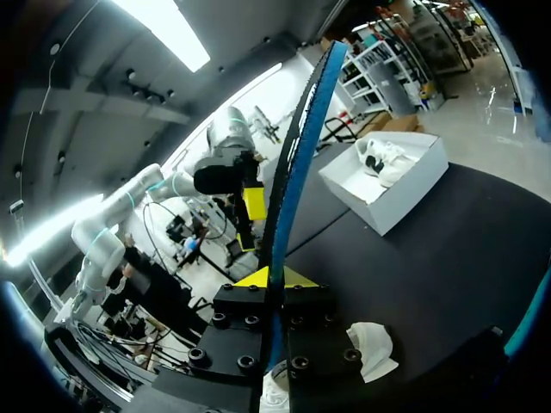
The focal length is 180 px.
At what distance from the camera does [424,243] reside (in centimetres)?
26.9

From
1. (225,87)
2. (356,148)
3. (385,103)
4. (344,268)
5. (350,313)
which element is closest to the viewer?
(350,313)

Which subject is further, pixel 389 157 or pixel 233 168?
pixel 389 157

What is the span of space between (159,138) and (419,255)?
5.446 metres

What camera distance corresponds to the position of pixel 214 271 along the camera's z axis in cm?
296.1

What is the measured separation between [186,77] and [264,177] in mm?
3045

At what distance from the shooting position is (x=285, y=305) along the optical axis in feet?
0.234

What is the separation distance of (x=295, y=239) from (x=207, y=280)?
114.34 inches

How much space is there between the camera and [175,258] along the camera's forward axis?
486.2cm

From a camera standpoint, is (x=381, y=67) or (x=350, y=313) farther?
(x=381, y=67)

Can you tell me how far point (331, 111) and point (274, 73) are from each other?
6.111 feet

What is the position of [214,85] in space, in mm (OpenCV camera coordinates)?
(-1609, -3035, 3816)

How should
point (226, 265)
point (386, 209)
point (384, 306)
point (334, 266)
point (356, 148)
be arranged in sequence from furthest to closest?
point (226, 265) > point (356, 148) > point (334, 266) > point (386, 209) > point (384, 306)

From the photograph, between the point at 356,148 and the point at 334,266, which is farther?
the point at 356,148

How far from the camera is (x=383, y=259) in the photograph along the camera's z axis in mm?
324

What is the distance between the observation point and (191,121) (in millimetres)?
4062

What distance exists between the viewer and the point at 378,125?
6.673ft

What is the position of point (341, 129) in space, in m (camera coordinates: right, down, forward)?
(1.598, -1.826, 4.086)

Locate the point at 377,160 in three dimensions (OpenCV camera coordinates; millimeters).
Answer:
(313, -132, 496)

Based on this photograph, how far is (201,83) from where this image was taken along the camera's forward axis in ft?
11.361

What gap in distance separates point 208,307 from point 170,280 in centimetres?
63.9

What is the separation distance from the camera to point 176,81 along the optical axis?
268.4cm

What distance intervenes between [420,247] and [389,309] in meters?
0.138
